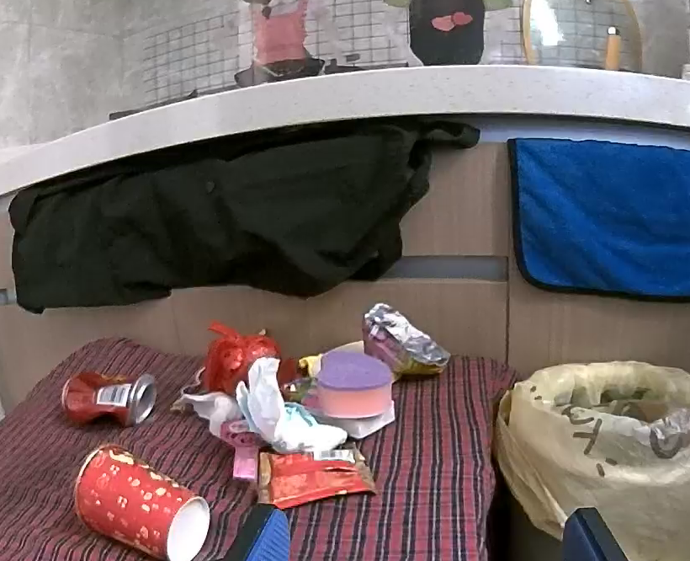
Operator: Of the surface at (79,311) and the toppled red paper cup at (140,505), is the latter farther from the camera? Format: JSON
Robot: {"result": false}
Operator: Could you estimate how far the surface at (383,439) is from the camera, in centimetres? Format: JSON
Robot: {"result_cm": 44.6}
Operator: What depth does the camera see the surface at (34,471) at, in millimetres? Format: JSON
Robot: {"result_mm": 435}
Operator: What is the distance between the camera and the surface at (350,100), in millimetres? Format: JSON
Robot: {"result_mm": 543}
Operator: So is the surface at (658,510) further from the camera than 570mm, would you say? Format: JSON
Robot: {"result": false}
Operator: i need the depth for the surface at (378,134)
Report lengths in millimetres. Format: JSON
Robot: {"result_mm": 551}
